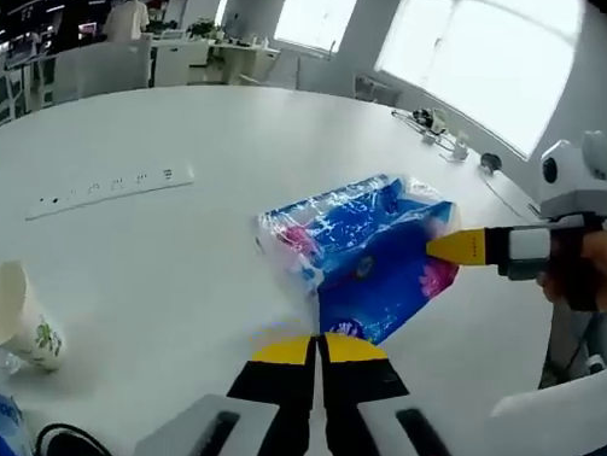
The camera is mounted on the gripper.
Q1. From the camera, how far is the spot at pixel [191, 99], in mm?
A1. 618 mm

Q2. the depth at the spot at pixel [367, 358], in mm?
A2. 85 mm

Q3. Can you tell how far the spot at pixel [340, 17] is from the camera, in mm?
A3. 2349 mm

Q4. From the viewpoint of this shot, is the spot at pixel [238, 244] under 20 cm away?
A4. no

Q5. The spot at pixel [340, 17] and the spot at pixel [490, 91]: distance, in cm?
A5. 208.4 cm

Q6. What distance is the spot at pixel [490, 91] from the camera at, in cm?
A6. 141.4 cm

